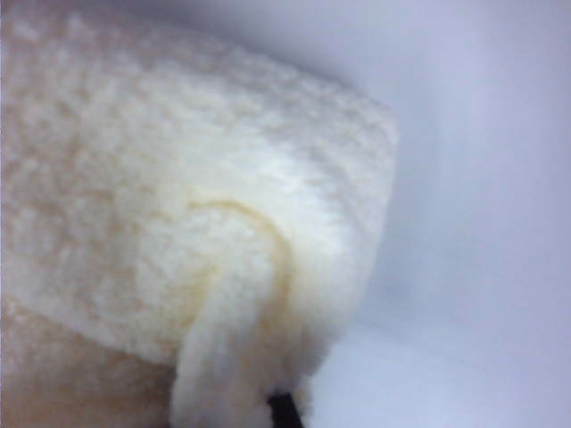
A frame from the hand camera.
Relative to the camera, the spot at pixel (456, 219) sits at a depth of 15 centimeters.
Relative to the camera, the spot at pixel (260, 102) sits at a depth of 12 centimeters.
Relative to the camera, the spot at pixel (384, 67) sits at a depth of 14 centimeters.
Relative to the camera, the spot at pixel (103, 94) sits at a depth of 12 centimeters.
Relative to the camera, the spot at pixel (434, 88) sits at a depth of 14 centimeters.
